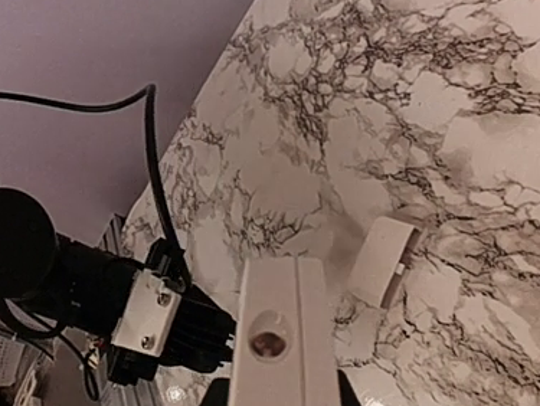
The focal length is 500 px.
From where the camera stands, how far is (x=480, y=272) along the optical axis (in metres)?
0.251

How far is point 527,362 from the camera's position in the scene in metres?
0.209

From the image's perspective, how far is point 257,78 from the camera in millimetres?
575

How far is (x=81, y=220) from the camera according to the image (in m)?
0.792

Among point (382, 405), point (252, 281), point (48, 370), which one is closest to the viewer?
point (252, 281)

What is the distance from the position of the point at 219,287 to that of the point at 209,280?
0.025 metres

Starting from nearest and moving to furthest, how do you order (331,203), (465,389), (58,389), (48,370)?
1. (465,389)
2. (331,203)
3. (58,389)
4. (48,370)

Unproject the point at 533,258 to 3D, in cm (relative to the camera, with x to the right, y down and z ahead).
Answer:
(13.3, 3.1, 22.7)

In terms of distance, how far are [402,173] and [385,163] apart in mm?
21

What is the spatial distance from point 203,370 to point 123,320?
2.89 inches

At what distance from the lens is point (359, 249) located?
334 millimetres

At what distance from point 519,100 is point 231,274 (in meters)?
0.293

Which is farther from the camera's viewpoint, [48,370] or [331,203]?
[48,370]

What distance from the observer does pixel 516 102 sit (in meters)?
0.267

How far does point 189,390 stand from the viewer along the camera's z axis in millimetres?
434

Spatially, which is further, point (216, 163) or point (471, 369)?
point (216, 163)

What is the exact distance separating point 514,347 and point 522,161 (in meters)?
0.102

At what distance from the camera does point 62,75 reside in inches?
27.17

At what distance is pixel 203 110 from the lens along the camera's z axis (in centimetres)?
67.5

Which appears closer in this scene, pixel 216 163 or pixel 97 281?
pixel 97 281

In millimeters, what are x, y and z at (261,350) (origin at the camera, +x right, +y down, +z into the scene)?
(-1, 22, 73)

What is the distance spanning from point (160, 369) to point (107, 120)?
1.366ft

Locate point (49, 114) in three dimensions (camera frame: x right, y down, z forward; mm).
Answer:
(-341, -131, 706)
